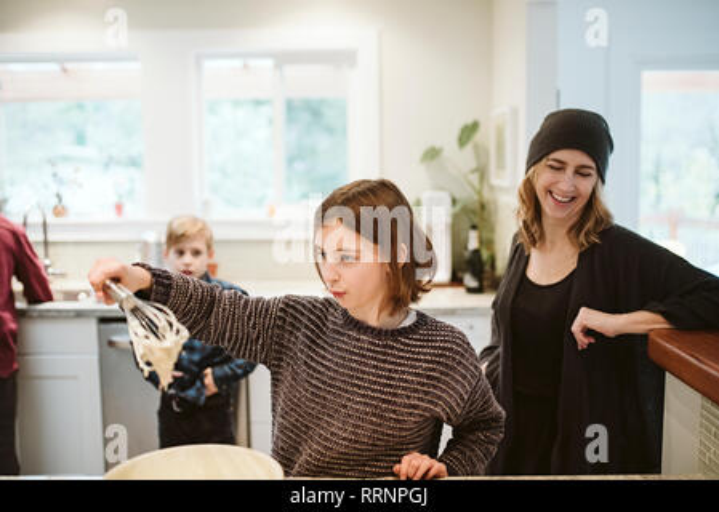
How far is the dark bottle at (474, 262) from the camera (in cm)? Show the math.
Edge pixels: (475, 224), (472, 293)
Physical size ≈ 26.6 cm
Apparent size = √((475 − 472)² + (293 − 224)²) = 69 px
Focal length ≈ 660 px
Depth = focal length × physical size ÷ apparent size = 660 × 26.6 ÷ 69 = 254.4 cm
